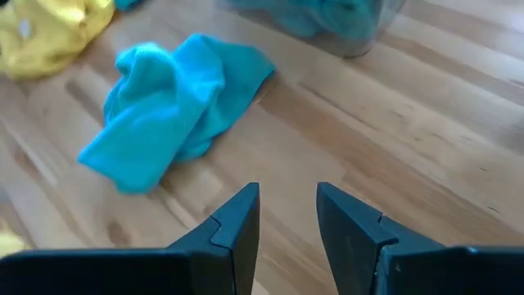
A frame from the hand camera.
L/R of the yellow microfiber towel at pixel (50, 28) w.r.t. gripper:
Left.
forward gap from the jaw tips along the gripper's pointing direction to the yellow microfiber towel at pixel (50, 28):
30.6 centimetres.
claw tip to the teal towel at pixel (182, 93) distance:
18.4 centimetres.
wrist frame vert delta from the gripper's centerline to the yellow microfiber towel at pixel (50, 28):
8.3 centimetres up.
